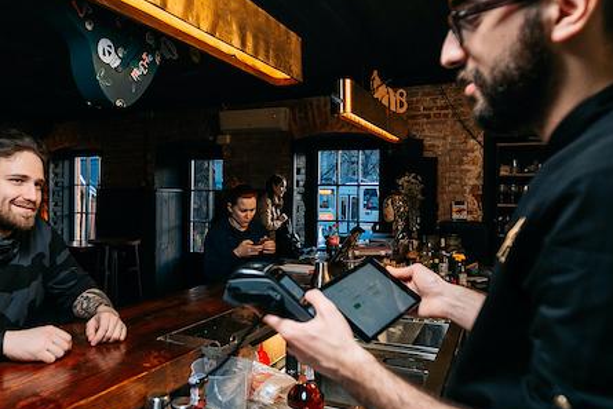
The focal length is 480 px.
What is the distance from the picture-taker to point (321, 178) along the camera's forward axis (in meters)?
7.54

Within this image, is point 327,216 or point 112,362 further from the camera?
point 327,216

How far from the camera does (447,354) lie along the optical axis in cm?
203

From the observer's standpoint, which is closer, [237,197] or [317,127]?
[237,197]

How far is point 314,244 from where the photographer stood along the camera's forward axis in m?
7.38

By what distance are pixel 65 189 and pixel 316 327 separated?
9878 mm

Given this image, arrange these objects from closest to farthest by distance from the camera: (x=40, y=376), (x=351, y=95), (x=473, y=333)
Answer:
1. (x=473, y=333)
2. (x=40, y=376)
3. (x=351, y=95)

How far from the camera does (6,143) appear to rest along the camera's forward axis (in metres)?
2.03

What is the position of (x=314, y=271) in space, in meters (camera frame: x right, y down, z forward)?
(0.04, 0.46, 3.30)

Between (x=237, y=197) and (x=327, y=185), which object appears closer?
(x=237, y=197)

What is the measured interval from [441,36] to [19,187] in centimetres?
421

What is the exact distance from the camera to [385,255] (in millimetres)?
4370

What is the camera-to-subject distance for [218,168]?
27.8 ft

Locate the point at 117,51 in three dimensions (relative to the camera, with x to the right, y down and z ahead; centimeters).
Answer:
(-95, -77, 233)

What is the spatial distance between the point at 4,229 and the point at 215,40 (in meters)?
1.27

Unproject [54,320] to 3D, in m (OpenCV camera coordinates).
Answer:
(-1.37, 0.62, 2.48)

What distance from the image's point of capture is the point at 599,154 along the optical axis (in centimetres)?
60

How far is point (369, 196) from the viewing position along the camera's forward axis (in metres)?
7.28

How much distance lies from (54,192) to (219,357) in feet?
30.4

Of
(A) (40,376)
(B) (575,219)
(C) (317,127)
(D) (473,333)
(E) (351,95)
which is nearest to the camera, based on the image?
(B) (575,219)

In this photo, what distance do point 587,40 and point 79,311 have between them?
7.04 ft

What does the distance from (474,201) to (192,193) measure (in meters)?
4.74

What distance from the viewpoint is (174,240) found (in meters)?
8.29
